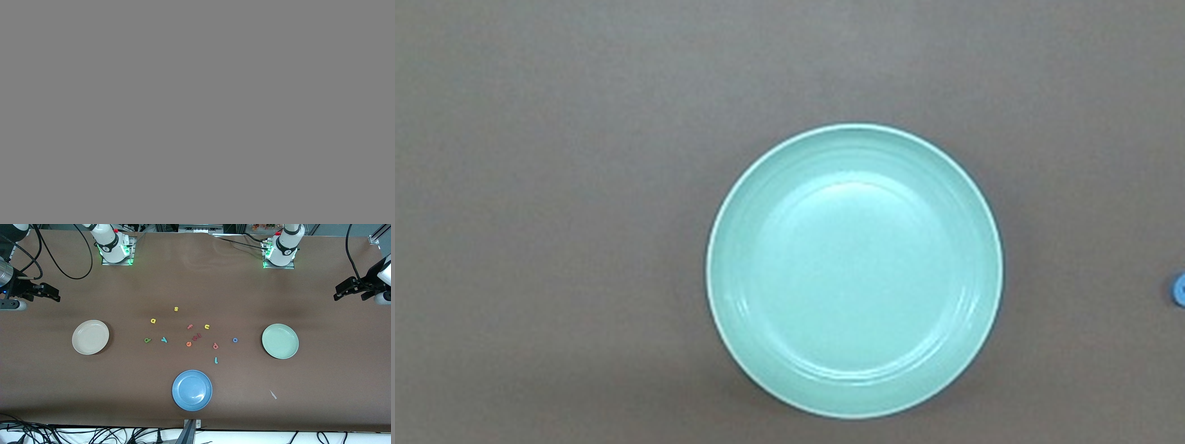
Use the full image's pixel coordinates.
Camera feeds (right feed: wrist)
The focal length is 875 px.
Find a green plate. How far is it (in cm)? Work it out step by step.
Pixel: (852, 271)
Edge pixels: (706, 271), (1001, 271)
Size in the image = 1001 - 706 = 295 px
True size: about 19.7 cm
Distance = focal length * true size / size in the image = 875 * 19.7 / 295 = 58.4 cm
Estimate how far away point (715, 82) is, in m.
0.59
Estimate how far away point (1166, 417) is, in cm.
62.6
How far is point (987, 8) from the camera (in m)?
0.59
